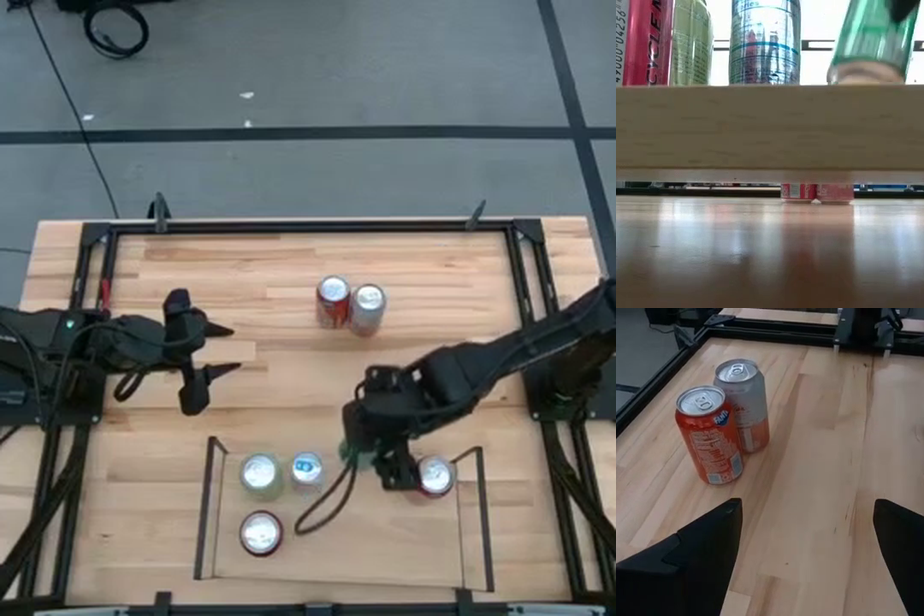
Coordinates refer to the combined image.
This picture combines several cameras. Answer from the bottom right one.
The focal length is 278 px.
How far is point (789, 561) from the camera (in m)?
0.308
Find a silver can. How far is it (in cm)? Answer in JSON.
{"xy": [743, 404], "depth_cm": 34.9}
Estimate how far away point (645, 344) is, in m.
2.527
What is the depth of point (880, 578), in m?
0.293
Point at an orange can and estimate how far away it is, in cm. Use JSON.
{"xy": [709, 434], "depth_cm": 30.3}
